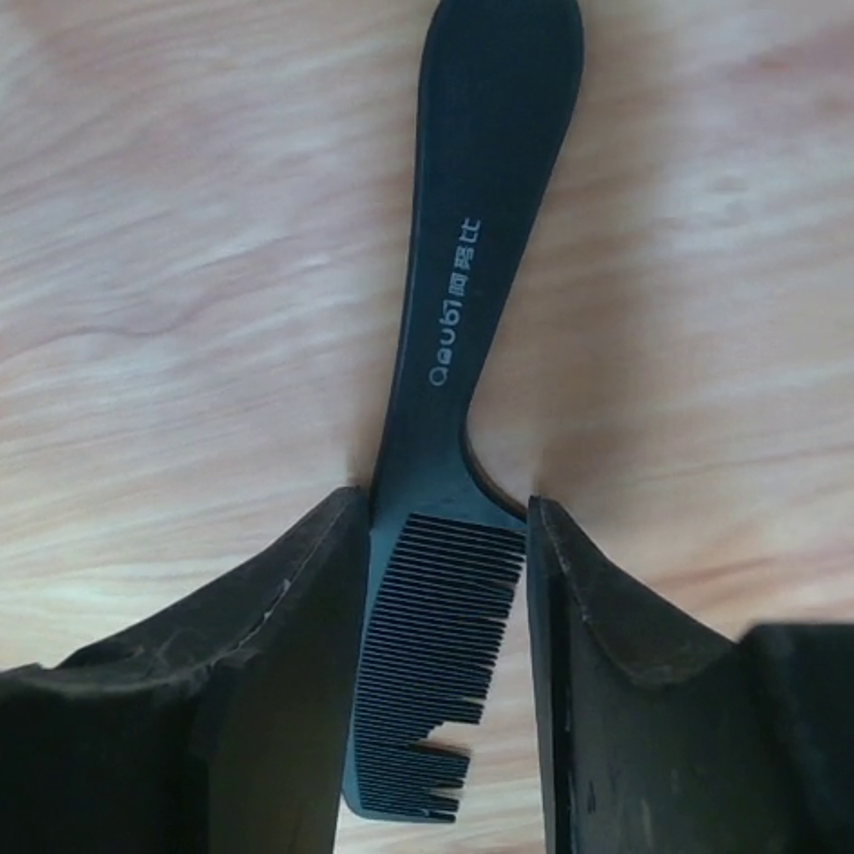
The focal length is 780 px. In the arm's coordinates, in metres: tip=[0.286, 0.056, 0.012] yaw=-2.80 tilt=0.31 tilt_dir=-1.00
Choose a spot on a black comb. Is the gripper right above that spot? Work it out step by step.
Black comb: at (503, 38)
Where the gripper would land: (446, 508)
Error right in the image ≈ 0.011 m
Error up in the image ≈ 0.082 m
Image right, in the arm's axes = (cos(yaw), sin(yaw)) = (cos(-2.80), sin(-2.80)) = (-0.942, -0.335)
Image up, in the arm's axes = (-sin(yaw), cos(yaw)) = (0.335, -0.942)
Move = error right × image right + error up × image up = 0.011 × (-0.942, -0.335) + 0.082 × (0.335, -0.942) = (0.017, -0.081) m
Target = tip + move = (0.286, 0.056) + (0.017, -0.081) = (0.303, -0.025) m
Distance to move = √(0.017² + (-0.081)²) = 0.083 m
Lined up (within 0.02 m)? 0.083 ≥ 0.02, so no
